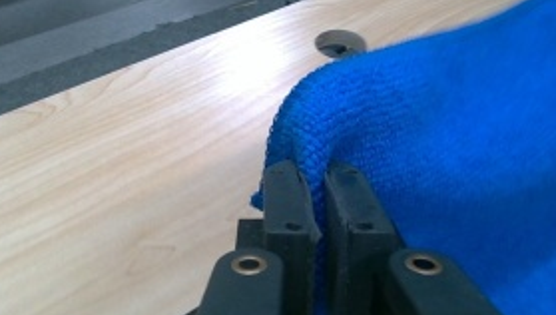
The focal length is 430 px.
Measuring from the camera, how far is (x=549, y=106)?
18.7cm

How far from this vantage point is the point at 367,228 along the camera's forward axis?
0.080m

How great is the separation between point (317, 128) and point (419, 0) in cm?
42.2

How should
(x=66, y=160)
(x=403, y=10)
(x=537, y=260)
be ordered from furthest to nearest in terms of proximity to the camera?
(x=403, y=10) > (x=66, y=160) > (x=537, y=260)

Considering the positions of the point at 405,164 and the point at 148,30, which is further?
the point at 148,30

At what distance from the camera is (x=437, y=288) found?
6.4cm

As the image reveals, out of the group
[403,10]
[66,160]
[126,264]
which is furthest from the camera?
[403,10]

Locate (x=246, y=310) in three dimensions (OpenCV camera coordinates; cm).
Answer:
(-0.4, 2.1, 6.0)

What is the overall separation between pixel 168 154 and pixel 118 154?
3.7 centimetres

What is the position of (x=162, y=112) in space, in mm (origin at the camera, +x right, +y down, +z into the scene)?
(-93, -36, 346)

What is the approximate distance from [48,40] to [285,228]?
60.25 inches

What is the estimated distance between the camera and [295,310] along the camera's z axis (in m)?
0.079

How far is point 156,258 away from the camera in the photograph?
260 millimetres

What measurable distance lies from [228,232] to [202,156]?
0.068m

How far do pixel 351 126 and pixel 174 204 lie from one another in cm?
19.2

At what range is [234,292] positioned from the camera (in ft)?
0.209

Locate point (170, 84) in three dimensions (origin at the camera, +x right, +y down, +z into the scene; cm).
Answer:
(-9.2, -6.2, 36.9)

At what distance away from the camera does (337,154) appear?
0.392ft

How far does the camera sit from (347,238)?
77mm

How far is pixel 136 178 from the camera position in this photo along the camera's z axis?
0.301 m

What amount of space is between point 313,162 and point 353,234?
0.035m

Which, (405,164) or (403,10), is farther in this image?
(403,10)

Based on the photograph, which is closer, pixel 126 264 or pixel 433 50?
pixel 433 50
